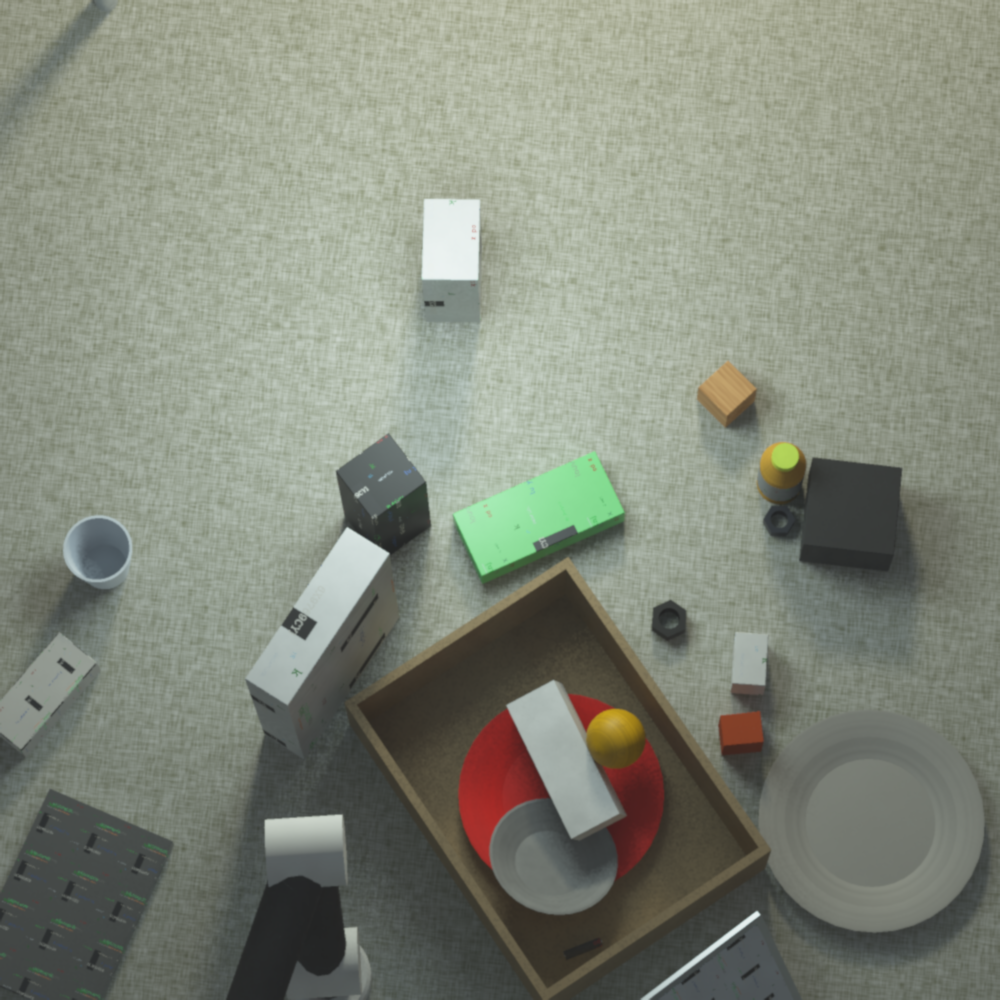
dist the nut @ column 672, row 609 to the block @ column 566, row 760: 0.23 m.
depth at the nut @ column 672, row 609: 4.26 m.
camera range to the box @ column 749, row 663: 4.21 m.
